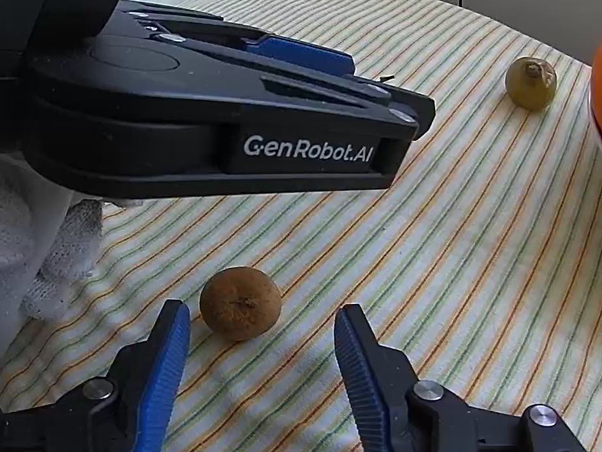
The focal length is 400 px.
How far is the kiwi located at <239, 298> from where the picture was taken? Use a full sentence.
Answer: The image puts the kiwi located at <239, 298> at a depth of 0.125 metres.
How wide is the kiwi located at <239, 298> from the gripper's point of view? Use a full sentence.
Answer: The real width of the kiwi located at <239, 298> is roughly 0.027 metres.
